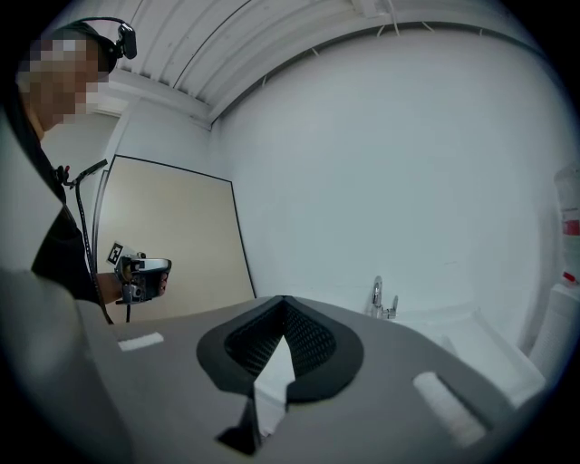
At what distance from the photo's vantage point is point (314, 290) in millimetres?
724

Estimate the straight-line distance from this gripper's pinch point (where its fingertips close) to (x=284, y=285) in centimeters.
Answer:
78.5

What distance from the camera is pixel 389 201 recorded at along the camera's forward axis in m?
0.533

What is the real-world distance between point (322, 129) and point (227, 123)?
1.215 meters

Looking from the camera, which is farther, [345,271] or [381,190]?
[345,271]

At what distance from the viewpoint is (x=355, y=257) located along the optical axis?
0.613 m

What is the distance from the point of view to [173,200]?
2.309ft

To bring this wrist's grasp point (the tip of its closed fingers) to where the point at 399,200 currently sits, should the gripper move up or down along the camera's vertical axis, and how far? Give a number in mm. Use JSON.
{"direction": "up", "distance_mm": 179}

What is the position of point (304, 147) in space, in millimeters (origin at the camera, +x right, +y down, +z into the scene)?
(111, -507, 777)

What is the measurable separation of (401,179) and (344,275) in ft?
1.737

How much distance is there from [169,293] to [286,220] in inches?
30.07

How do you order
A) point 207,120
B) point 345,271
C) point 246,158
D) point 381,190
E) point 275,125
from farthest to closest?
point 207,120 > point 246,158 > point 275,125 > point 345,271 > point 381,190

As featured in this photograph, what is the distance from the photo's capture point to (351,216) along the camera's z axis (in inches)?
24.86

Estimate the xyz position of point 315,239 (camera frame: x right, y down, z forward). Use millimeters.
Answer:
(160, 59, 730)

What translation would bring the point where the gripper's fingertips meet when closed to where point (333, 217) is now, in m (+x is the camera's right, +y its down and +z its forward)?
(0.247, -0.109, 0.575)

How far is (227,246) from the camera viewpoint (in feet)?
3.034

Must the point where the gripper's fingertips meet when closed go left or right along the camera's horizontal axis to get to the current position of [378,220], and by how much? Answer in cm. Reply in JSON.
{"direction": "right", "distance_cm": 43.0}

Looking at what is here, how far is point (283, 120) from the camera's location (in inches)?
34.25

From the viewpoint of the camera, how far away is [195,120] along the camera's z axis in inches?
48.21

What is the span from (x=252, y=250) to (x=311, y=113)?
40.88 inches

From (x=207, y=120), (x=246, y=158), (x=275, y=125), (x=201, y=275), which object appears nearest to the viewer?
(x=201, y=275)

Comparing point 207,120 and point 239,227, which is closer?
point 239,227

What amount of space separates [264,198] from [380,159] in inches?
28.88

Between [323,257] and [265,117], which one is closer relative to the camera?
[323,257]

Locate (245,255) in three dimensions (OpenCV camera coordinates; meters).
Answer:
(-0.313, 0.201, 1.016)

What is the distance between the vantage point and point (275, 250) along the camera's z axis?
0.871 metres

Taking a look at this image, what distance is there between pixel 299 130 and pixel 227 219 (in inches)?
32.20
